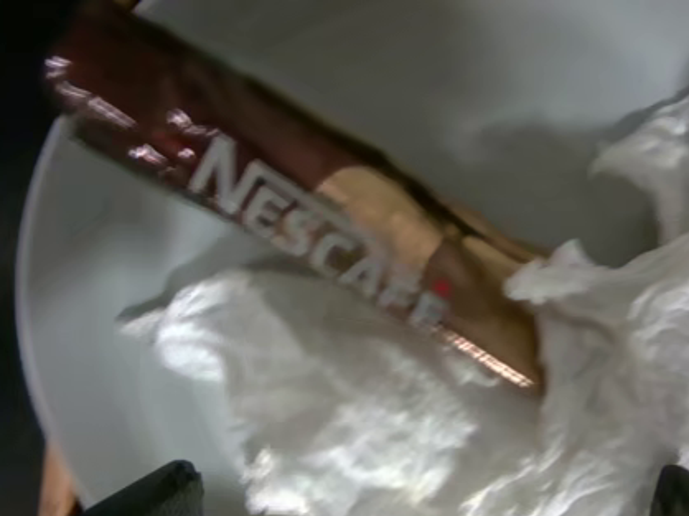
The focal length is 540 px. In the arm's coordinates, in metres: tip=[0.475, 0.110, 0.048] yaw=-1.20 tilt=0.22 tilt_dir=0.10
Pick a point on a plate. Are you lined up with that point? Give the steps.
Plate: at (488, 88)
Where the gripper would land: (422, 485)
Offset right in the picture ≈ 0.017 m
Offset up in the picture ≈ 0.075 m
Picture right, in the arm's axes = (cos(yaw), sin(yaw)) = (cos(-1.20), sin(-1.20)) = (0.362, -0.932)
Picture up, in the arm's axes = (-sin(yaw), cos(yaw)) = (0.932, 0.362)
Move = offset right × picture right + offset up × picture up = 0.017 × (0.362, -0.932) + 0.075 × (0.932, 0.362) = (0.076, 0.011) m
New position = tip + move = (0.475, 0.110) + (0.076, 0.011) = (0.551, 0.121) m
Distance to move = √(0.076² + 0.011²) = 0.077 m
Lined up (within 0.02 m)? 0.077 ≥ 0.02, so no
